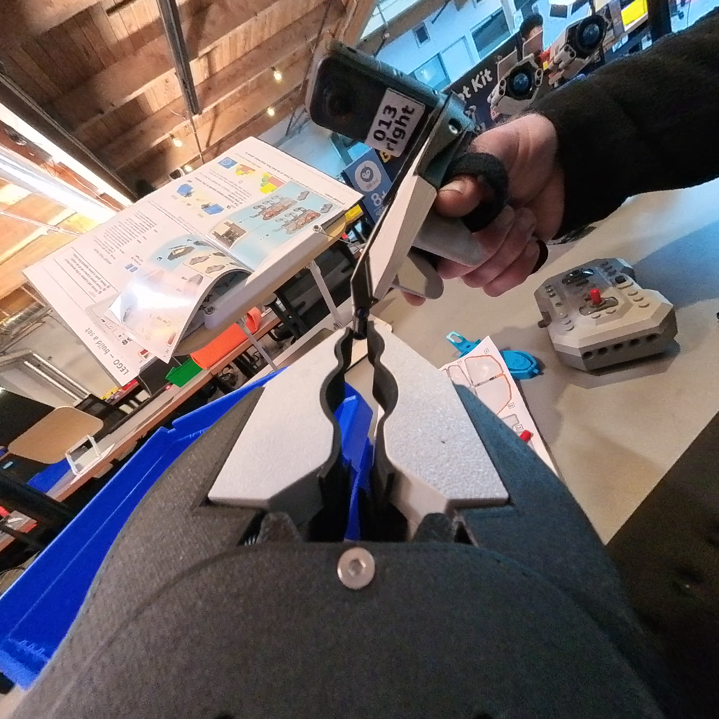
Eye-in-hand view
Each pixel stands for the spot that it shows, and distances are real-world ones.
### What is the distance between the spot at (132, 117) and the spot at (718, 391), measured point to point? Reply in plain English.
The 3D distance between the spot at (132, 117) and the spot at (718, 391) comes to 614.3 centimetres.

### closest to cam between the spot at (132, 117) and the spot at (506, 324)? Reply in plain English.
Of the spot at (132, 117) and the spot at (506, 324), the shallower in depth is the spot at (506, 324).

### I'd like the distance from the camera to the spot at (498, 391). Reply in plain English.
The camera sees the spot at (498, 391) at a depth of 24.2 centimetres.

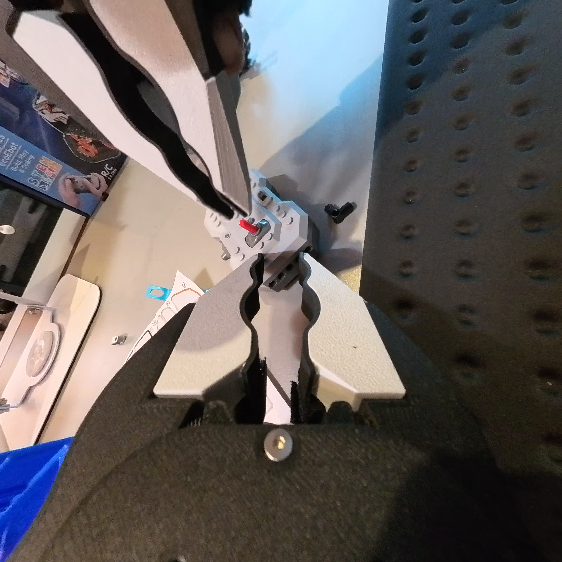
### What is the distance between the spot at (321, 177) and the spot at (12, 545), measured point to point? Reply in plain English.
The 3D distance between the spot at (321, 177) and the spot at (12, 545) comes to 42.7 centimetres.

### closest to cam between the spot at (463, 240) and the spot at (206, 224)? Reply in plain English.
Of the spot at (463, 240) and the spot at (206, 224), the shallower in depth is the spot at (463, 240).

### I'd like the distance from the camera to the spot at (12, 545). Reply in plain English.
The camera sees the spot at (12, 545) at a depth of 21.3 centimetres.

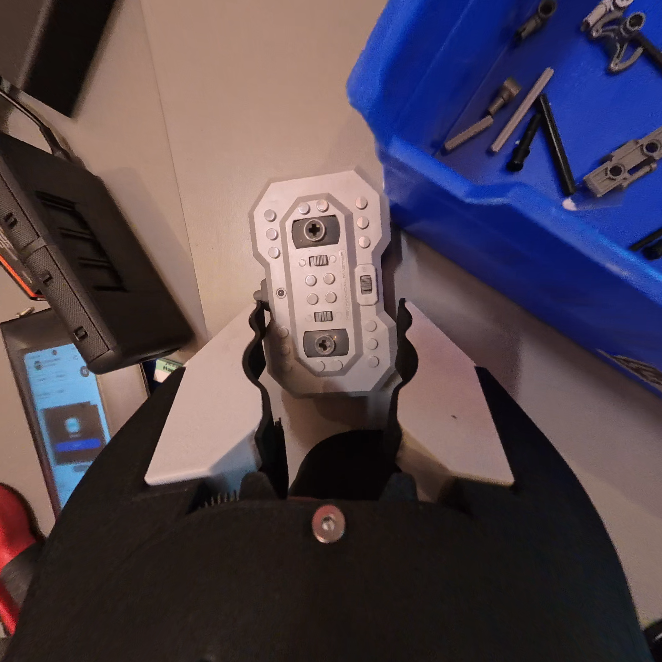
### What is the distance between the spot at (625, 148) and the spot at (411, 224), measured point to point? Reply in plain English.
The 3D distance between the spot at (625, 148) and the spot at (411, 224) comes to 10.0 centimetres.

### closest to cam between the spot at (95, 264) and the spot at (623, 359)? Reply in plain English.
Of the spot at (95, 264) and the spot at (623, 359), the shallower in depth is the spot at (623, 359).

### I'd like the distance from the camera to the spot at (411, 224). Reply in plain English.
The camera sees the spot at (411, 224) at a depth of 12.6 centimetres.

